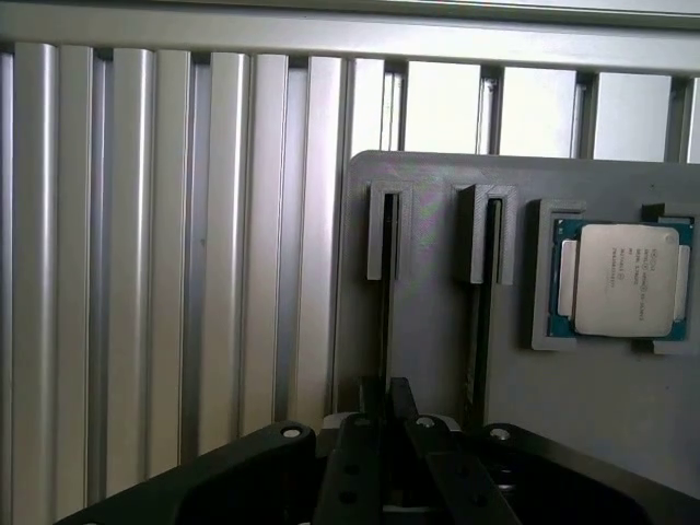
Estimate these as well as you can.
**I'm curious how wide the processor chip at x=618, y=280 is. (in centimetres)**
3.9 centimetres.

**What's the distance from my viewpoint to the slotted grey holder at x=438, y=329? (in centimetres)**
17.4 centimetres.

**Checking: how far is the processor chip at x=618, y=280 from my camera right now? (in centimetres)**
15.9 centimetres.

